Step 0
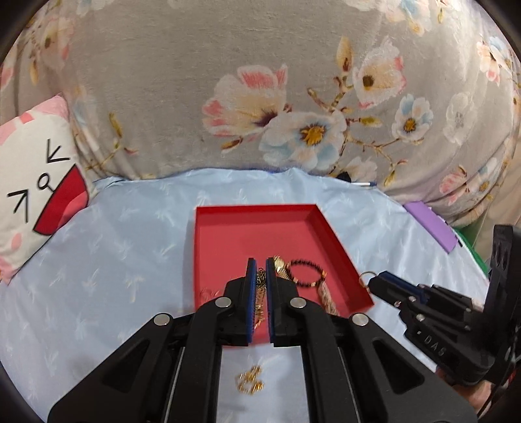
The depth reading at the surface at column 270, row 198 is 442 millimeters.
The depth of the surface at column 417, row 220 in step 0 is 528 millimeters.
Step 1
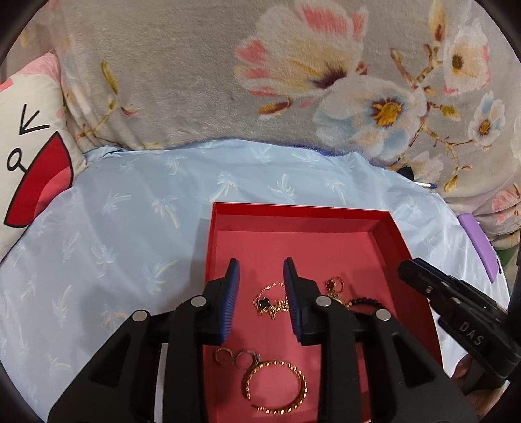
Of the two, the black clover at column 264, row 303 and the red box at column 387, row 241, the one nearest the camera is the black clover.
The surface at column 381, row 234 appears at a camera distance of 255 millimeters.
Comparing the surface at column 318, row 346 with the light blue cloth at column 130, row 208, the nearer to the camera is the surface at column 318, row 346.
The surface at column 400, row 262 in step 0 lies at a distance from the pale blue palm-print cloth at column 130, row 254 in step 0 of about 549 millimeters.
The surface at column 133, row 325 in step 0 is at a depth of 203 millimeters.
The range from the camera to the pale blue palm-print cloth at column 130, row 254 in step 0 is 290 millimeters.
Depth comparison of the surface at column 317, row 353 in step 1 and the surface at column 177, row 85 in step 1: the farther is the surface at column 177, row 85 in step 1.
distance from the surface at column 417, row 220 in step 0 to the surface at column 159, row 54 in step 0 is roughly 840 millimeters
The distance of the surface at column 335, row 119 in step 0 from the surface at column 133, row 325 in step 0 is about 563 millimeters.
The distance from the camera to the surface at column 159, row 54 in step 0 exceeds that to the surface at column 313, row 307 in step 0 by 190 millimeters.
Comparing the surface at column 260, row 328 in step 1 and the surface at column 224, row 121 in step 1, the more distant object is the surface at column 224, row 121 in step 1.
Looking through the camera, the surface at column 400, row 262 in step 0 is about 359 millimeters away.
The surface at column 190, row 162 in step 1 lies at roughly 304 millimeters from the camera.
